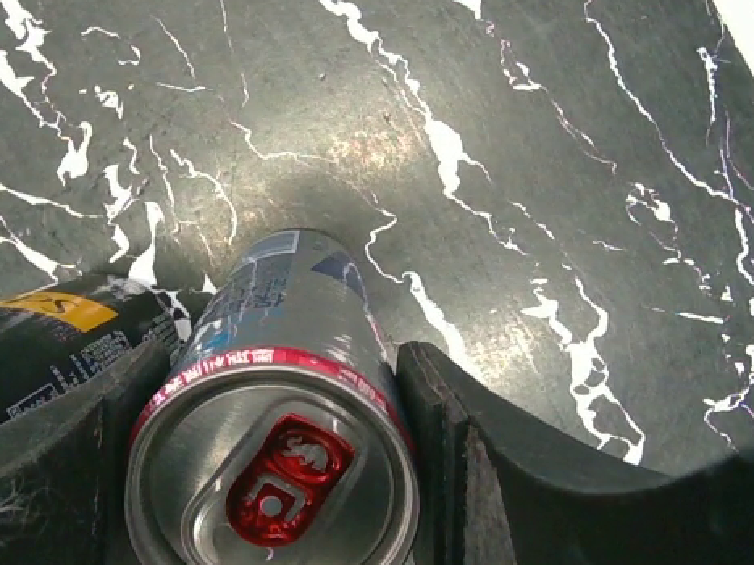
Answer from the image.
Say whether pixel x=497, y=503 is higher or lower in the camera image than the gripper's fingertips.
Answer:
Lower
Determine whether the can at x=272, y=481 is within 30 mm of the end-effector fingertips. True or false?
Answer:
False
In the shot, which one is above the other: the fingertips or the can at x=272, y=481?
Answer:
The fingertips
